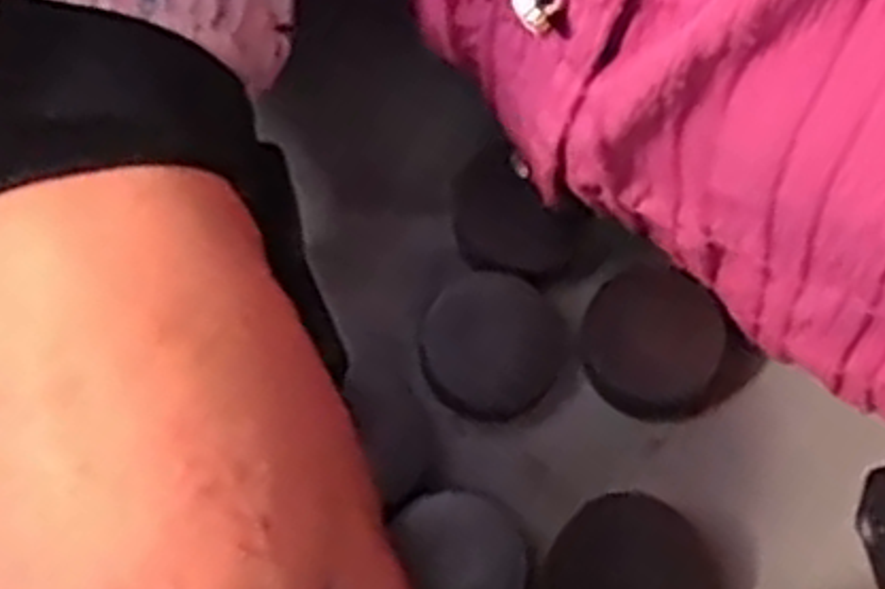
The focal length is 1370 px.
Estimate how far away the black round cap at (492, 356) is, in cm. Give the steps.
Opposite edges: (492, 272), (492, 423)
True size ≈ 3.7 cm
Size in pixels = 423 - 272 = 151 px
Distance from the camera = focal length · true size / size in pixels = 1370 · 3.7 / 151 = 33.6 cm
